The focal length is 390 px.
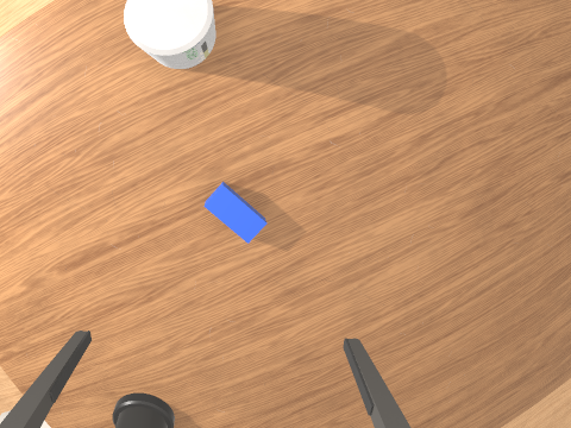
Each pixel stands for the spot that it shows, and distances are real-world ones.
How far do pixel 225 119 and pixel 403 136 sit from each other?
0.680 feet

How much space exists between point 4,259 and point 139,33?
0.342m

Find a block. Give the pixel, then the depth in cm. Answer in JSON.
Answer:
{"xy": [236, 212], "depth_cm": 41.3}

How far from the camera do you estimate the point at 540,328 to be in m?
0.569

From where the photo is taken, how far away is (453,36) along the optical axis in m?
0.422

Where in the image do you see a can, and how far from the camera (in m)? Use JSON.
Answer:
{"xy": [171, 30], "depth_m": 0.279}

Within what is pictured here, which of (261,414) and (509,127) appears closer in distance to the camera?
(509,127)

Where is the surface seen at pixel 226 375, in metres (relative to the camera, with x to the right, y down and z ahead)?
(-0.076, 0.216, 0.491)

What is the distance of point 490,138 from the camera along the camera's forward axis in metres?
0.463

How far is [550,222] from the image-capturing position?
0.514 meters

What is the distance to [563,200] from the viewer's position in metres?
0.509

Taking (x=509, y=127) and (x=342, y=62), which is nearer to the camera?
(x=342, y=62)

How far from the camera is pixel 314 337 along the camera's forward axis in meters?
0.495

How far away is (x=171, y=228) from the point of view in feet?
1.413

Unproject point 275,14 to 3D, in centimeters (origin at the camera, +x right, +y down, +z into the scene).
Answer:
(-0.7, -21.6, 38.8)

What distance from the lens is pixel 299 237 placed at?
45.6 centimetres

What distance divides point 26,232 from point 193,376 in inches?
11.26

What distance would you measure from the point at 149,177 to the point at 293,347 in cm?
28.1

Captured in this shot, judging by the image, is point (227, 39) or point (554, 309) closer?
point (227, 39)
